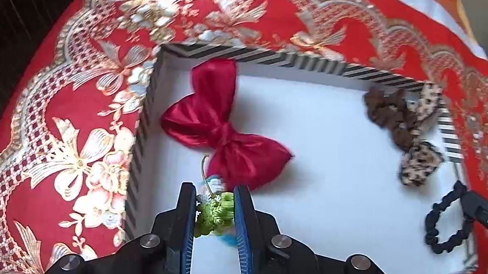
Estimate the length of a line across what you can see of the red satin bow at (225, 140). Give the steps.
Physical size: about 9.8 cm
Edges: (191, 83), (255, 188)
Apparent size = sqrt((255 - 191)^2 + (188 - 83)^2) = 123 px
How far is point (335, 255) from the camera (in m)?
0.180
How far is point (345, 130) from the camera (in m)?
0.234
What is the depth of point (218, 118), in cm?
20.1
